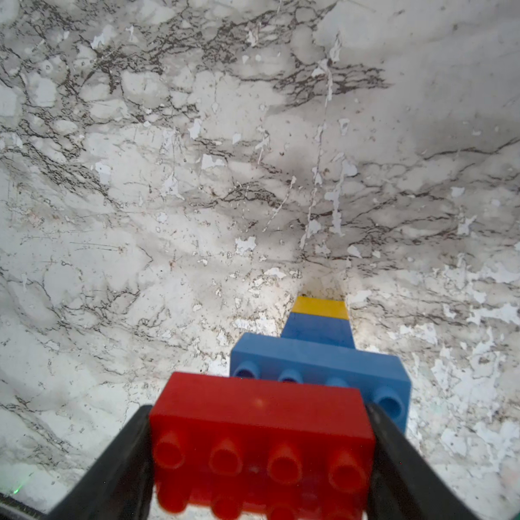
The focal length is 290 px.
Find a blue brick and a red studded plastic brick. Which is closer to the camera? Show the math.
Blue brick: pixel (264, 356), depth: about 10.3 cm
Red studded plastic brick: pixel (261, 446), depth: about 7.0 cm
Compare the depths: 7.0 < 10.3
Closer: red studded plastic brick
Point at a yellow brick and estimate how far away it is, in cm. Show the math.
Position in the image: (307, 306)
Edges: (295, 303), (346, 310)
Apparent size = sqrt((346 - 295)^2 + (310 - 303)^2) = 51 px
Physical size: about 3.1 cm
Distance from the camera = focal length * physical size / apparent size = 290 * 3.1 / 51 = 17.6 cm
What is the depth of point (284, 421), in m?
0.07
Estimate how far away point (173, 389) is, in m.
0.08
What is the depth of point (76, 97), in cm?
22.8
